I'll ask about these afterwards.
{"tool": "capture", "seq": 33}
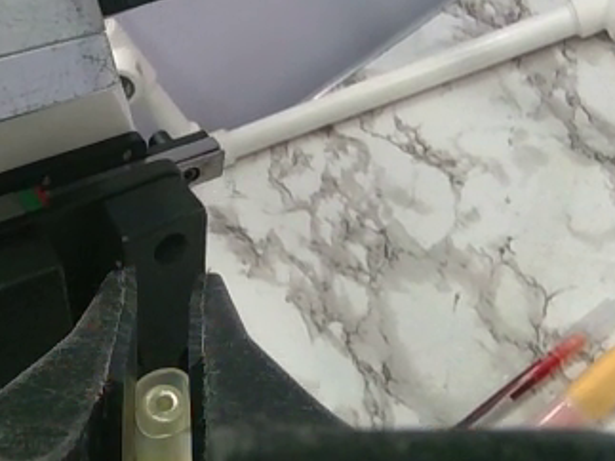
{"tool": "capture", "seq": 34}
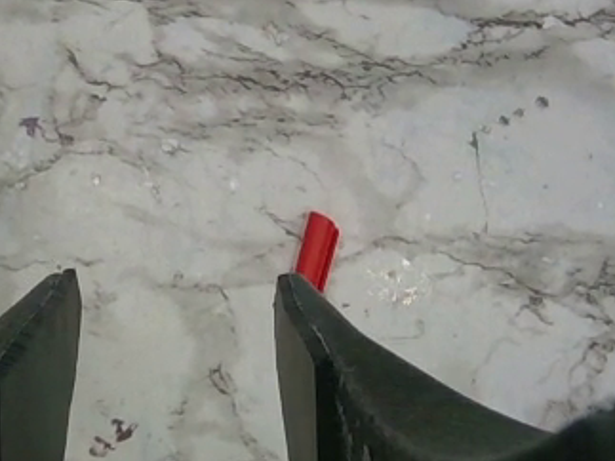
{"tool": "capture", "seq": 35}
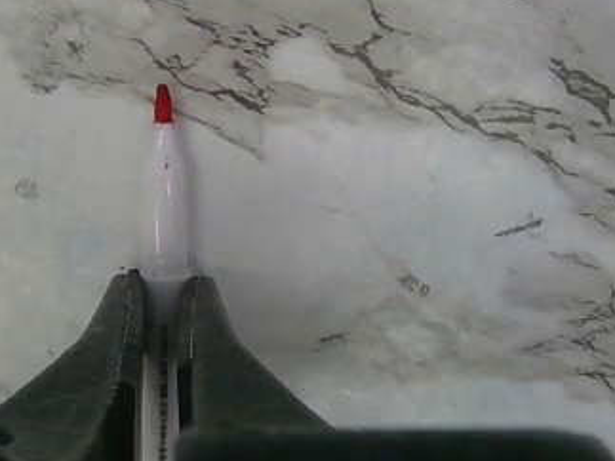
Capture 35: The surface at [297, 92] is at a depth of 142 millimeters.
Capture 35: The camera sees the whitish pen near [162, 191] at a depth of 144 millimeters.
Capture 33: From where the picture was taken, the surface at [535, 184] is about 515 millimeters away.
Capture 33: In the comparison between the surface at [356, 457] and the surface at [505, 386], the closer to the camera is the surface at [356, 457].
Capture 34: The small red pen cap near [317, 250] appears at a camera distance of 316 millimeters.
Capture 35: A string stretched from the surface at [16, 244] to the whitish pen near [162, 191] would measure 32 millimeters.
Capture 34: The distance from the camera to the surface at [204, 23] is 326 millimeters.
